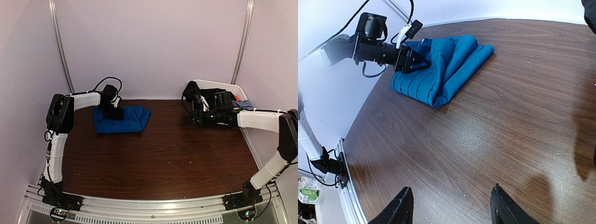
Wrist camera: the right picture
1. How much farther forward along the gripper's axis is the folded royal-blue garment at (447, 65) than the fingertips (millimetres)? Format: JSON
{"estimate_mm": 319}
